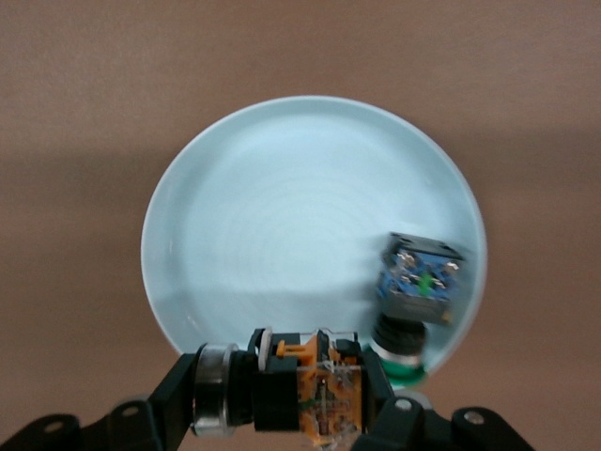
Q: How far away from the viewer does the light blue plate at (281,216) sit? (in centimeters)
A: ~20.4 centimeters.
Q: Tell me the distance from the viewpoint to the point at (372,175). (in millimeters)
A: ~195 millimeters.
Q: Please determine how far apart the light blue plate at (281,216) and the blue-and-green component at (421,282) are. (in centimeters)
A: ~8.2 centimeters.
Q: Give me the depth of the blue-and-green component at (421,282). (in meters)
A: ~0.186 meters.
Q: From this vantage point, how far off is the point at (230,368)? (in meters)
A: ~0.133 meters.
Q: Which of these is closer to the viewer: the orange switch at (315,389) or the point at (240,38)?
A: The orange switch at (315,389).
